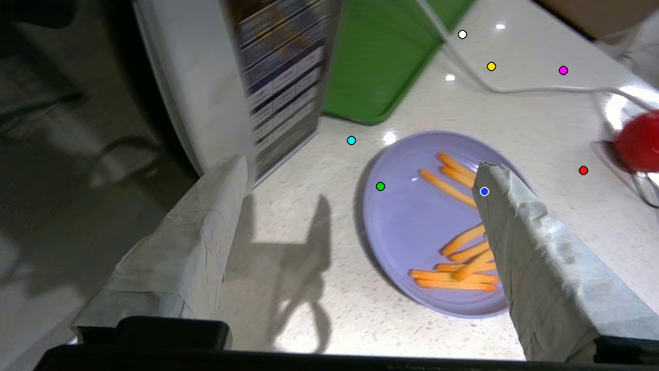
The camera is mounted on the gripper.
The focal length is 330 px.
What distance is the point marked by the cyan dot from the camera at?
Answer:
376 millimetres.
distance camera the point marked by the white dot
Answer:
457 millimetres.
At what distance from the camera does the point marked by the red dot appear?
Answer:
404 millimetres.
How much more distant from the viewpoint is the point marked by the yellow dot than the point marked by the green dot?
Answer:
99 millimetres.
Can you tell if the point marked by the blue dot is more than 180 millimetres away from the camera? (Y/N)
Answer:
N.
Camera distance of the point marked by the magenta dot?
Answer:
459 millimetres.
